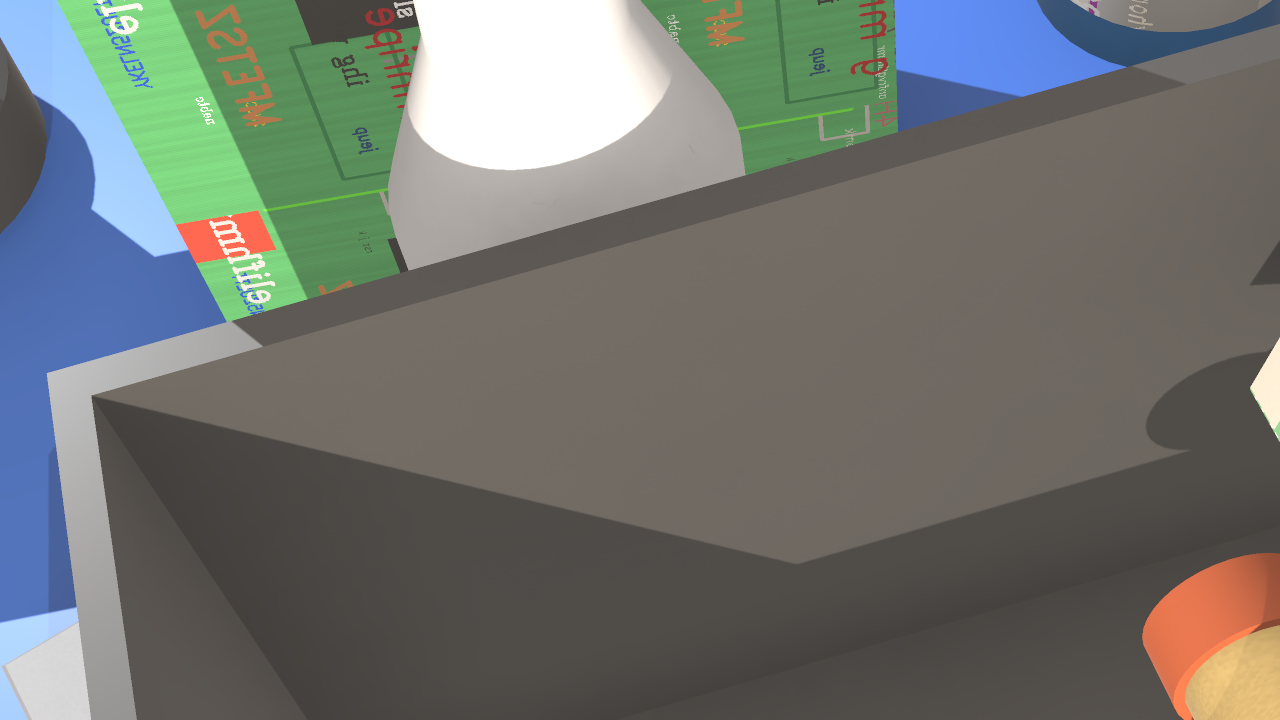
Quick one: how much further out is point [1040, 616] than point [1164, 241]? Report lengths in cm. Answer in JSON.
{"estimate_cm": 10.4}
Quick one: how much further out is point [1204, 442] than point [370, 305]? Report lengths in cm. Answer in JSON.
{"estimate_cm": 10.3}
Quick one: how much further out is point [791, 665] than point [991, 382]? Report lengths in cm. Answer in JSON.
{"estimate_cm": 7.9}
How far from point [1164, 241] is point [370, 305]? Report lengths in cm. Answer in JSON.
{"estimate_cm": 13.0}
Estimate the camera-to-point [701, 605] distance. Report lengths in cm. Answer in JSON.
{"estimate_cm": 41.7}
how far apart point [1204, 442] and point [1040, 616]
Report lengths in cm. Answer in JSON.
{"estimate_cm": 6.0}
